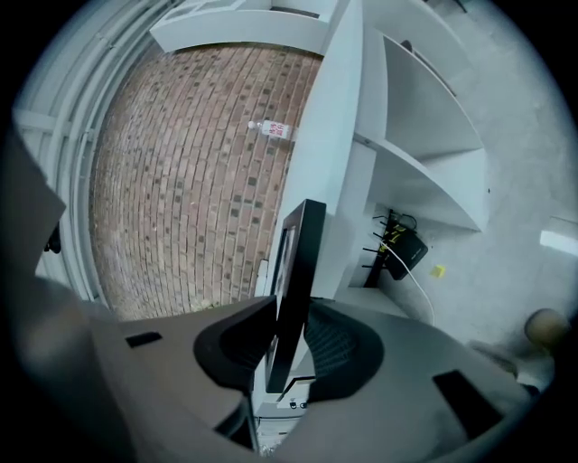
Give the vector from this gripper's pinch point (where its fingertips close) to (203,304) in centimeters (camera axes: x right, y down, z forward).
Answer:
(-37.1, 29.9, 39.6)

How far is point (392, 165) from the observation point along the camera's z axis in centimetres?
18.6

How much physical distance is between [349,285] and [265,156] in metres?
0.89

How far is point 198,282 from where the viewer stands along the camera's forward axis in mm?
736

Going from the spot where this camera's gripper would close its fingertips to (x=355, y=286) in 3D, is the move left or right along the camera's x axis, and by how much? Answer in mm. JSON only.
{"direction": "right", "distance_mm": 434}

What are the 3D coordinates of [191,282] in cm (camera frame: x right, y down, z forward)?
(-62.0, 36.5, 73.3)

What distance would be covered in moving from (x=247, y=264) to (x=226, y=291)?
0.25 metres

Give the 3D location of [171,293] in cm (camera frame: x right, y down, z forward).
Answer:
(-83.2, 48.1, 73.1)

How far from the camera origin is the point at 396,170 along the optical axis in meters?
0.20

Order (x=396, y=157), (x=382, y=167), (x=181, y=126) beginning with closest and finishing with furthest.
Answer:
1. (x=396, y=157)
2. (x=382, y=167)
3. (x=181, y=126)

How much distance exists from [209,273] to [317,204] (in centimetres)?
87.0

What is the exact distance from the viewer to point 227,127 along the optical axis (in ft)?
1.98

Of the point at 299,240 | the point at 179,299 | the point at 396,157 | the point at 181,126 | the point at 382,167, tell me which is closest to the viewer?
the point at 299,240

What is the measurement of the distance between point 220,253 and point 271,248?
0.29 m

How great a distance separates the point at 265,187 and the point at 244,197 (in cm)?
12.0

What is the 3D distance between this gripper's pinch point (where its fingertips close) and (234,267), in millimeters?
729

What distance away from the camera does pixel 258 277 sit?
580 millimetres

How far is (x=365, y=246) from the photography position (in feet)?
2.33

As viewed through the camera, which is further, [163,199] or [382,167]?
[163,199]

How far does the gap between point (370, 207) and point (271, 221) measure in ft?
1.79

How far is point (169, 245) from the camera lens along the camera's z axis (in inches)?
26.66

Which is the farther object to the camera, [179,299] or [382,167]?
[179,299]

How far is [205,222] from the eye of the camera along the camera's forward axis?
68.1 centimetres

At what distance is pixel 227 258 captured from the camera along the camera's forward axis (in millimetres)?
729

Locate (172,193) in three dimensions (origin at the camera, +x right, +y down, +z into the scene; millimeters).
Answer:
(-665, -189, 629)

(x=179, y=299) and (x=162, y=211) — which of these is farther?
(x=179, y=299)

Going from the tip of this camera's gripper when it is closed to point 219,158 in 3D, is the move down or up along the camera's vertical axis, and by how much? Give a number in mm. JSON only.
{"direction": "up", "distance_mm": 409}
